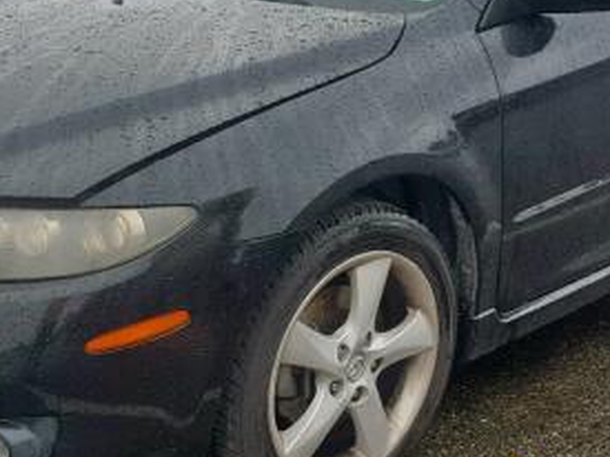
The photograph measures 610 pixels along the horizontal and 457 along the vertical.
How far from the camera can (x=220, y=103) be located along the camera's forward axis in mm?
2971

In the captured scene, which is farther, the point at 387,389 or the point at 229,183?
the point at 387,389

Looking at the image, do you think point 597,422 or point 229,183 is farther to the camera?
point 597,422

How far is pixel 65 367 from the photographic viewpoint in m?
2.71

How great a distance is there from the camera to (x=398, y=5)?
343 centimetres

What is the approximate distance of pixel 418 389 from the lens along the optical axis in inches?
134

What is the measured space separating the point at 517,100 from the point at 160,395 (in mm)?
1136

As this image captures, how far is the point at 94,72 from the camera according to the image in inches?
119

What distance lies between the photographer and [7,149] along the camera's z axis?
2.78m

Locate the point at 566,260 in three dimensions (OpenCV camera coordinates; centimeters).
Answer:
(64, 8, 376)

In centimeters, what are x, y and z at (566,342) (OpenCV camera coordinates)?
(72, 31, 427)

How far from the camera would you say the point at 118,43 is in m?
3.17

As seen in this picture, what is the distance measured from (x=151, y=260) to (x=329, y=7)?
0.93 meters

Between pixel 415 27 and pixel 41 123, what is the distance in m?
0.92

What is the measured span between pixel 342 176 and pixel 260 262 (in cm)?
26

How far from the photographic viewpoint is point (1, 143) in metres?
2.80

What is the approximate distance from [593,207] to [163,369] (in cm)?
139

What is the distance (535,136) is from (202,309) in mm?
1055

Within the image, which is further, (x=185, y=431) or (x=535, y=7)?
(x=535, y=7)

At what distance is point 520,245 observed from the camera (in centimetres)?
357

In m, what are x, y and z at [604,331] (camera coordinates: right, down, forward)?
(0.84, 0.29, 4.36)
